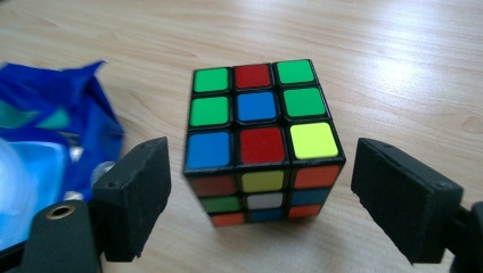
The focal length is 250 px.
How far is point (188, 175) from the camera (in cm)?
7.2
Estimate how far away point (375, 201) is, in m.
0.081
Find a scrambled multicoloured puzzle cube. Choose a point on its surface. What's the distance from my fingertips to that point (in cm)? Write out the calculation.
Where the fingertips would meet: pixel (260, 150), depth ≈ 11.2 cm
Scrambled multicoloured puzzle cube: pixel (262, 141), depth ≈ 7.5 cm
Ahead = object depth - fingertip depth = 7.5 - 11.2 = -3.7 cm
Right of the fingertips ≈ -0.2 cm
Down from the fingertips ≈ -0.5 cm
Distance = sqrt(ahead^2 + right^2 + down^2) = sqrt((-3.7)^2 + (-0.2)^2 + (-0.5)^2) = 3.7 cm
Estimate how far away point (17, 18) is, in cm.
28.7
